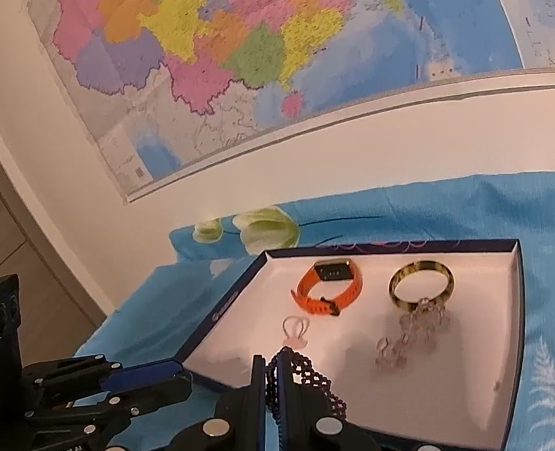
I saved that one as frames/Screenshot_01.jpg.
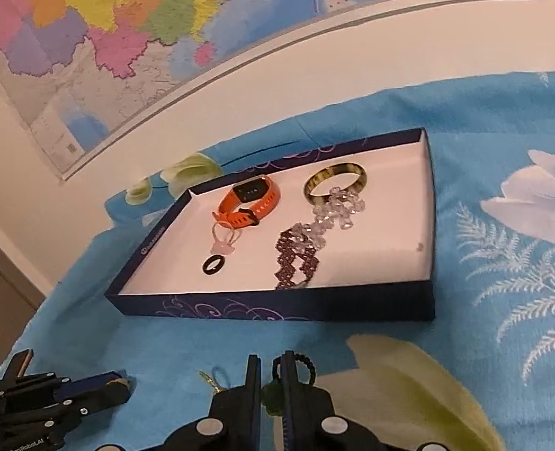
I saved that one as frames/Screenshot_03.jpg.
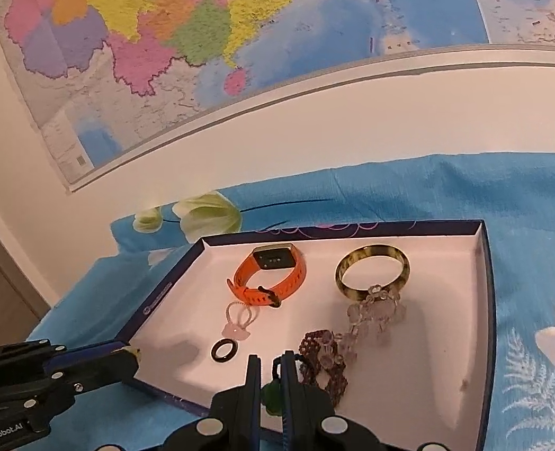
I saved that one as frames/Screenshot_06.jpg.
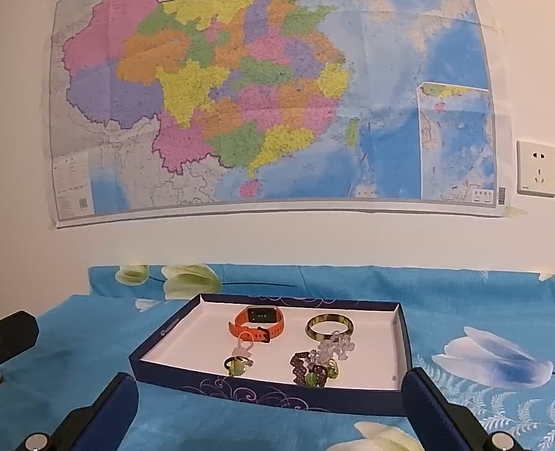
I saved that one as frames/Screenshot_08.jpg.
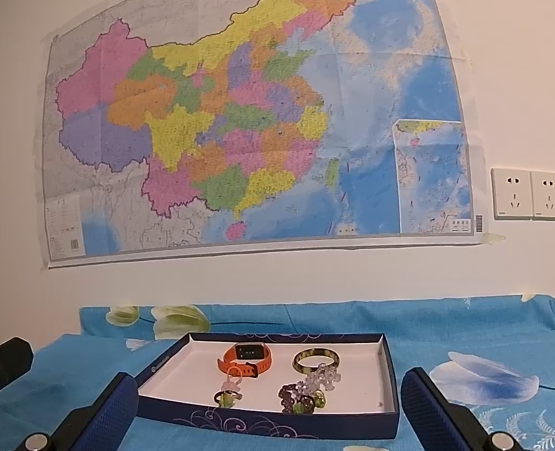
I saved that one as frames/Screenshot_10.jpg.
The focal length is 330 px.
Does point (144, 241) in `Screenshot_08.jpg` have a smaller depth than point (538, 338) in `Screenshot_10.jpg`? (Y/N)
N.
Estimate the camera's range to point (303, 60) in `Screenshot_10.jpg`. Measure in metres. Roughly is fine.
About 0.52 m.
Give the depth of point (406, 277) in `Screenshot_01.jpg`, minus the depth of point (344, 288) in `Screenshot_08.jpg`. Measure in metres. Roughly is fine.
-0.21 m.
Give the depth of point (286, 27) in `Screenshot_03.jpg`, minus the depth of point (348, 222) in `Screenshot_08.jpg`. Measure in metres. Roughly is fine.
-0.17 m.
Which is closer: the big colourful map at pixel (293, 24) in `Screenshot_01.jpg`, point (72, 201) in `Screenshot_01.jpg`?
The big colourful map at pixel (293, 24) in `Screenshot_01.jpg`.
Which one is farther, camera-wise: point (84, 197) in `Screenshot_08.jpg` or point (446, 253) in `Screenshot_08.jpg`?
Point (84, 197) in `Screenshot_08.jpg`.
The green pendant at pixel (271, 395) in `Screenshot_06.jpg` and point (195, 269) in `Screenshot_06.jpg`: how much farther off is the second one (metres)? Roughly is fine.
About 0.25 m.
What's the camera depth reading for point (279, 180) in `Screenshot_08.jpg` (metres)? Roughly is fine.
About 0.53 m.
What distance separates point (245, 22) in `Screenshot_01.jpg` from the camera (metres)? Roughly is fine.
About 0.35 m.
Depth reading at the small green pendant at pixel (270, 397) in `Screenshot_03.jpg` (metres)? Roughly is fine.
About 0.11 m.
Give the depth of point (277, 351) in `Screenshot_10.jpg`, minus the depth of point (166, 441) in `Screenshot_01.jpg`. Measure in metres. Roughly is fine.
0.20 m.
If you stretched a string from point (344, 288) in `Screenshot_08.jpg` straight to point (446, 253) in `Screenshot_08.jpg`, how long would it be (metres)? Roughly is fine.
About 0.18 m.
